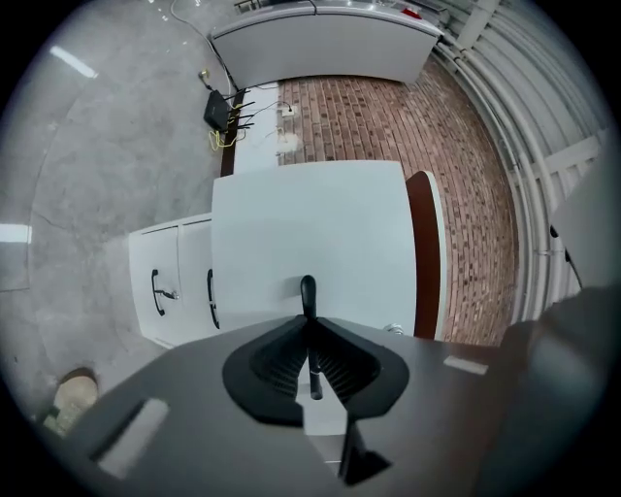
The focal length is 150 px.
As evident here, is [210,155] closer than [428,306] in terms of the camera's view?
No

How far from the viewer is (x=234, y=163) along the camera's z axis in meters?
0.780

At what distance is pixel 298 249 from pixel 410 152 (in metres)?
1.128

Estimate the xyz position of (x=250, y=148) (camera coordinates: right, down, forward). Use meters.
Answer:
(-0.386, -0.642, 0.797)

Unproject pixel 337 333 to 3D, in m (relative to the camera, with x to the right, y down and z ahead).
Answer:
(0.015, 0.050, 0.078)

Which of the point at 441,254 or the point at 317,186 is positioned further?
the point at 441,254

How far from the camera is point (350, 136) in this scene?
0.797 metres

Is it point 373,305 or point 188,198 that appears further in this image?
point 188,198

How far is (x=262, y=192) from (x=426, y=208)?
0.223 meters

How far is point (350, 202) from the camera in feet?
0.422

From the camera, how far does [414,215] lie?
0.680 feet

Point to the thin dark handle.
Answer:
(307, 290)

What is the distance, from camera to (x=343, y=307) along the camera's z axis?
0.127 m

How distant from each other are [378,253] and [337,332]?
0.082 meters

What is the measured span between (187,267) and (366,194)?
35.4 cm

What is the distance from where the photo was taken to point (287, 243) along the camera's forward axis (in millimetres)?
130

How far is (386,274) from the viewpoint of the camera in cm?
12.8

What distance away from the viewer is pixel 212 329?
24.6 centimetres
